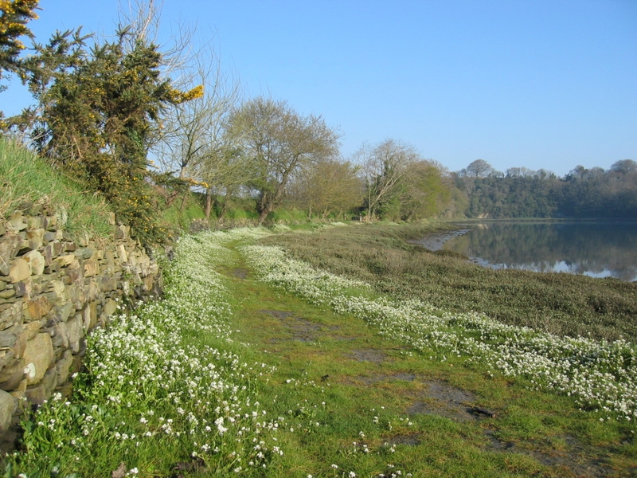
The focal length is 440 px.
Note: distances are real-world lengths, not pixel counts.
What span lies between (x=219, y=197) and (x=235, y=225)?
11.1 ft

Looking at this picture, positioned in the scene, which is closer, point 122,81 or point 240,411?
point 240,411

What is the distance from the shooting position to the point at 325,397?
6340 millimetres

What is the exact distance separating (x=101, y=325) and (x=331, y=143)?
42575mm

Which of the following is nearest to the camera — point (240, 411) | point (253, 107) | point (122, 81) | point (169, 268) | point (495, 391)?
point (240, 411)

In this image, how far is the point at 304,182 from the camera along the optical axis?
49.3m

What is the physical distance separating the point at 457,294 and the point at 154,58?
39.3 ft

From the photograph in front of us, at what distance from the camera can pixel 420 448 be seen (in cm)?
497

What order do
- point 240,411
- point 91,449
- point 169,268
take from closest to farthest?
point 91,449 → point 240,411 → point 169,268

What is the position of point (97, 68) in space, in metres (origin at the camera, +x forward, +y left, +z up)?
(9.73, 4.87, 3.74)

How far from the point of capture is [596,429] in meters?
5.78

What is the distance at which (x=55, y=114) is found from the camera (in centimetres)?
872

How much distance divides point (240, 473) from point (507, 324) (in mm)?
9725

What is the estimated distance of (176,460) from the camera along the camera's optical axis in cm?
411

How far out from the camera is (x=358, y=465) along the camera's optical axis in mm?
4500

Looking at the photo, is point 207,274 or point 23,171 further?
point 207,274

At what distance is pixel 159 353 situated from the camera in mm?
6039

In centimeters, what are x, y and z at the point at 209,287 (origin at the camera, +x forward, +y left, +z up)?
(1281, 315, -142)

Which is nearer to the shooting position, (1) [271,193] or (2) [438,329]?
(2) [438,329]

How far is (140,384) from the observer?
17.1 feet

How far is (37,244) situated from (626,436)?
754 centimetres

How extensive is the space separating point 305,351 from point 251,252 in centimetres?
1558

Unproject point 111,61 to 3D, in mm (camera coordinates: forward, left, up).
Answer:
(10078, 4714, 4042)
